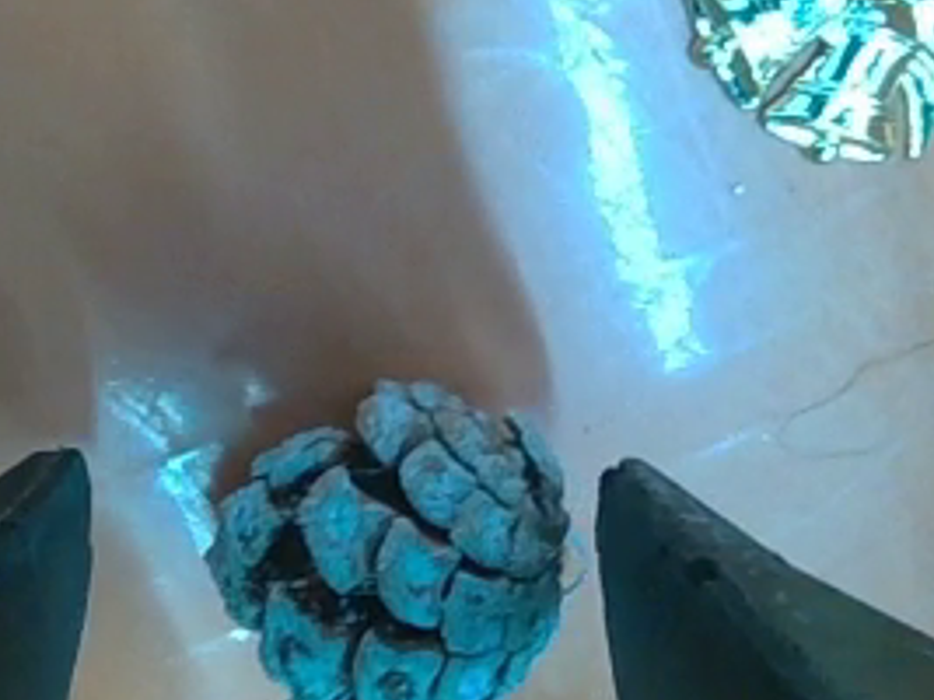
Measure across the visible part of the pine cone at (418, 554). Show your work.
Actual span ≈ 3.5 cm
Edge pixels: (260, 634), (560, 484)
Span in pixels = √((560 - 260)² + (634 - 484)²) = 335 px
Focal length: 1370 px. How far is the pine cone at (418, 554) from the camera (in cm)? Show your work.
Distance from the camera = focal length · actual span / span in pixels = 1370 · 3.5 / 335 = 14.3 cm
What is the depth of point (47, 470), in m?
0.135
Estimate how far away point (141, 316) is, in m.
0.159
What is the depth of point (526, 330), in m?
0.165
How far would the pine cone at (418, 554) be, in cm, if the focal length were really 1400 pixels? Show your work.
Distance from the camera = focal length · actual span / span in pixels = 1400 · 3.5 / 335 = 14.6 cm
